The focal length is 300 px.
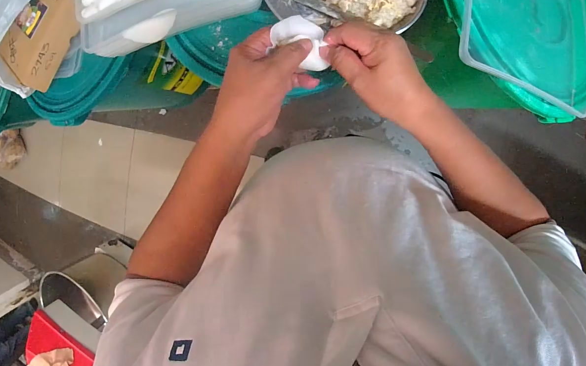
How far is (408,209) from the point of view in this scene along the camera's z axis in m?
0.237

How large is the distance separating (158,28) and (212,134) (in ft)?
0.751

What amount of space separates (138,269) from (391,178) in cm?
29.0

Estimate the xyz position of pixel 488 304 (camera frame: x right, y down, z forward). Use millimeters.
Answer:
(127, 77, 154)

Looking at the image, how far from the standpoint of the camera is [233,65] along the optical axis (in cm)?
27.1

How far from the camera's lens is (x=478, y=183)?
276mm

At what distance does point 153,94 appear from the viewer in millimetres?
709

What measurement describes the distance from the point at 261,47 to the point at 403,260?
0.231 meters

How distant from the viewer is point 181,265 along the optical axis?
11.46 inches

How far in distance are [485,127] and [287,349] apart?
1390 millimetres

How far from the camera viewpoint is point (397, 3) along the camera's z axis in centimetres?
35.9

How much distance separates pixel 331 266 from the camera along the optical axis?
204 millimetres

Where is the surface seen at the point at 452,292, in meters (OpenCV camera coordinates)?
(0.103, 0.070, 0.167)

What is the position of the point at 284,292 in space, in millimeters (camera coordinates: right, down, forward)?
(-6, 73, 193)

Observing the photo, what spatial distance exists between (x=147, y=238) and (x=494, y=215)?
0.392m

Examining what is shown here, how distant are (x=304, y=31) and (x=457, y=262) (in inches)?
10.21

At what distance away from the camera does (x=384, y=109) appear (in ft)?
0.901

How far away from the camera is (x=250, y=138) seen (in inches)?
11.63
